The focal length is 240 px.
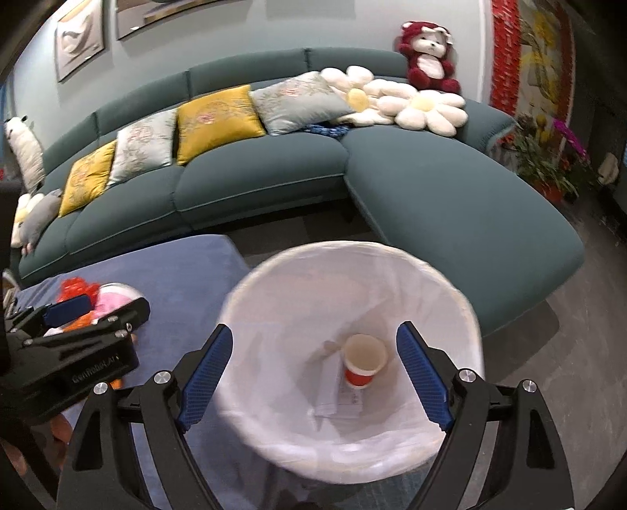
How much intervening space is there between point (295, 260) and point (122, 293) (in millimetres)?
301

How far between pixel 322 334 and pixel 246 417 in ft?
0.760

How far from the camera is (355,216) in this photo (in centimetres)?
118.9

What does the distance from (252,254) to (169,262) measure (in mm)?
642

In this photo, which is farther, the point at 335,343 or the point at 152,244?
the point at 152,244

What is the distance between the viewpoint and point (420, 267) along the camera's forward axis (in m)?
0.252

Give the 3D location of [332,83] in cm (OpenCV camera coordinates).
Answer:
(9.8, -98.3, 105.7)

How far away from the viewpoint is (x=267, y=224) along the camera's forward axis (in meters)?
1.173

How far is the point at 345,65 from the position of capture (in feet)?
3.600

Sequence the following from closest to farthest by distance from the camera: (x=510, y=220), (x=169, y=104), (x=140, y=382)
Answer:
(x=140, y=382)
(x=510, y=220)
(x=169, y=104)

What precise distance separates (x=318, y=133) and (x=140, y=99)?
1.144 m

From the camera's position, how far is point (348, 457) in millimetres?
130

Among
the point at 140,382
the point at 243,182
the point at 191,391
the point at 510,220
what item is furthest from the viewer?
the point at 243,182

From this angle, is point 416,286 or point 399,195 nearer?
point 416,286

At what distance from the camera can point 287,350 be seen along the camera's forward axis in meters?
0.334

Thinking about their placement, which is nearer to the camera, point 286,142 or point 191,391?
point 191,391

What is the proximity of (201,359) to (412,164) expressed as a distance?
31.74 inches

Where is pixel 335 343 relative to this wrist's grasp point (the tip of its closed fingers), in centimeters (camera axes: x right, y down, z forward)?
(3.2, 9.2, 24.8)

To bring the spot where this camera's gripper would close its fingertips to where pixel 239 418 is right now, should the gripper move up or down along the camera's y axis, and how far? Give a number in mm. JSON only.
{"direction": "down", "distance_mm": 72}

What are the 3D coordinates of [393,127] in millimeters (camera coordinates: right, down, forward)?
(389, -678, 1028)

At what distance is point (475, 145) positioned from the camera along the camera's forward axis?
0.926 metres

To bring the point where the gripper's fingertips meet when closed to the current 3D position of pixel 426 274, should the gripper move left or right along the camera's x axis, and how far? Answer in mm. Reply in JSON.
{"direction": "right", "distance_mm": 122}

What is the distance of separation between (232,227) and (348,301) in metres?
0.971

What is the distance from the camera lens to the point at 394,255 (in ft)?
0.879

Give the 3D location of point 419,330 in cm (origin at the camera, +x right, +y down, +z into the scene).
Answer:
(13.1, 8.4, 27.8)

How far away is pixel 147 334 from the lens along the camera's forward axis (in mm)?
297

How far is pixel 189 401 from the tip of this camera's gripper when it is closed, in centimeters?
7.8
